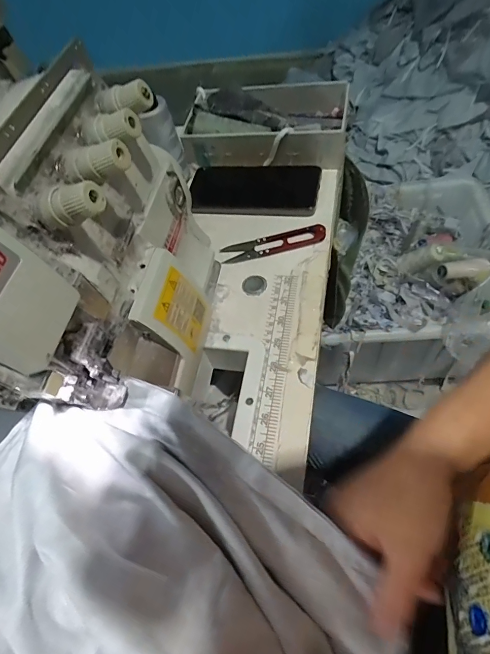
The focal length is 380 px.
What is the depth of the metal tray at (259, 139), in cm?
50.6
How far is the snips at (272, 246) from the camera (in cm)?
42.2
